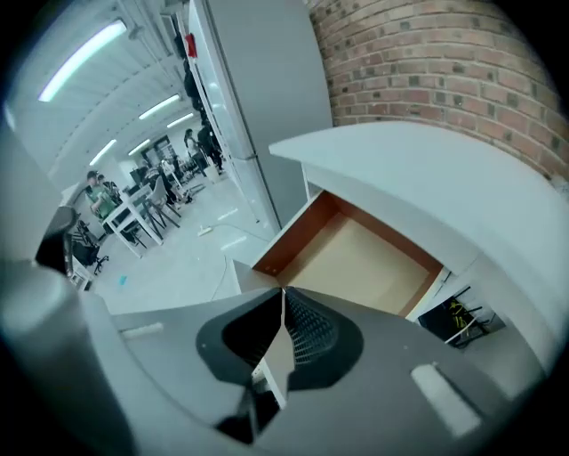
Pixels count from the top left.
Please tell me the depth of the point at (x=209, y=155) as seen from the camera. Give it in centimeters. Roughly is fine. 319 centimeters.
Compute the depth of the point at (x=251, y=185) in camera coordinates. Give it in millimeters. 701 millimeters.
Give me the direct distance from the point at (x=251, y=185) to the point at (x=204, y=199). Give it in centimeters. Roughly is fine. 214 centimeters.
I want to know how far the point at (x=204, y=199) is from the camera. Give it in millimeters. 2352 millimeters.
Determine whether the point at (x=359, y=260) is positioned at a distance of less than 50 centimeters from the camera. Yep.
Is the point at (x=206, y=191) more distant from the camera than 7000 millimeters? Nope.
